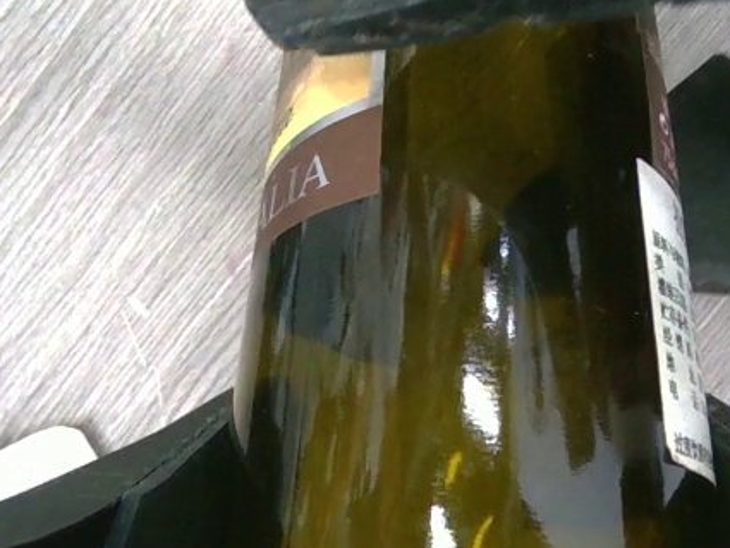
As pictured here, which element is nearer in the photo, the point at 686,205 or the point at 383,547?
the point at 383,547

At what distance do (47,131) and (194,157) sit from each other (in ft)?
0.150

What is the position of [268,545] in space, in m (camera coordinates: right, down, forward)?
(-0.011, 0.032, 0.088)

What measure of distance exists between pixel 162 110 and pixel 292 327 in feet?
0.603

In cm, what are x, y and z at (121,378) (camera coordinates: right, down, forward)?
(-8.7, 3.8, 28.4)

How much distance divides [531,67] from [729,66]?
95mm

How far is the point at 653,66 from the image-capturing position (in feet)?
0.384

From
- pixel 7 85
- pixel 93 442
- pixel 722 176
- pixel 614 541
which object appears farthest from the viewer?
pixel 93 442

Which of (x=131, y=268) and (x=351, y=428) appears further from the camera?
(x=131, y=268)

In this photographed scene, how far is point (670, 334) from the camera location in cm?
9.3

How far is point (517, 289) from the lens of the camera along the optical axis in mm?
89

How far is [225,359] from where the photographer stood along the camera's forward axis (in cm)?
28.6

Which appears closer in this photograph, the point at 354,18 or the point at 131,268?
the point at 354,18

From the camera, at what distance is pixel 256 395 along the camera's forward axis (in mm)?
102

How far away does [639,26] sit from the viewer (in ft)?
0.386

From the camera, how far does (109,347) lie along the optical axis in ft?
0.922

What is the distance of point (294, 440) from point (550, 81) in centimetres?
5.9

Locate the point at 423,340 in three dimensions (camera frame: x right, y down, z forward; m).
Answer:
(0.007, 0.008, 0.088)

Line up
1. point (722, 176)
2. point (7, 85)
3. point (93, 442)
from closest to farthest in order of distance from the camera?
point (722, 176)
point (7, 85)
point (93, 442)

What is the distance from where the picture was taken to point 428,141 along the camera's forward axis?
100 mm

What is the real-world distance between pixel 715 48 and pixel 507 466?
0.252 m

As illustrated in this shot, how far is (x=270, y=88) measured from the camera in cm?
26.3
